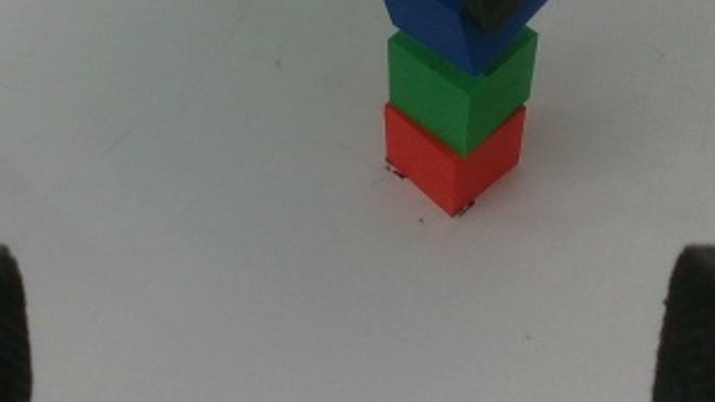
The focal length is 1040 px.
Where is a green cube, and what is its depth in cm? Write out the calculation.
Position in the image: (457, 105)
Edges: (390, 95), (529, 90)
Span in pixels = √((529 − 390)² + (95 − 90)²) = 139 px
Actual span ≈ 6.4 cm
Depth = focal length × actual span / span in pixels = 1040 × 6.4 / 139 = 47.9 cm
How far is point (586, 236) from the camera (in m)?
0.52
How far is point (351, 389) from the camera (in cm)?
48.2
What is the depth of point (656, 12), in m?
0.60
